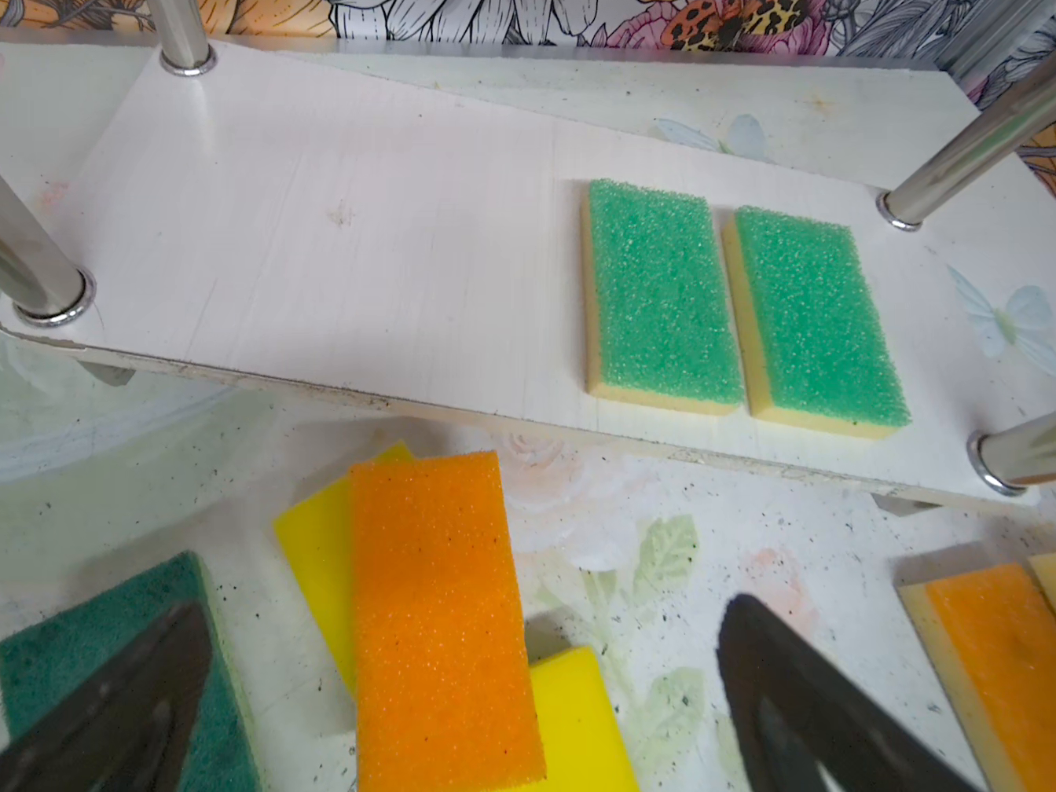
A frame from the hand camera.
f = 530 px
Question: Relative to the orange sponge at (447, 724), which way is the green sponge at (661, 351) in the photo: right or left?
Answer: Right.

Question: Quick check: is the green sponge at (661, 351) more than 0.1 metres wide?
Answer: No.

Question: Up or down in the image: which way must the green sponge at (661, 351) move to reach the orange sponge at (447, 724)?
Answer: Down.

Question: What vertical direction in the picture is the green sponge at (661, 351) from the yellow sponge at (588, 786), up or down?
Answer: Up.

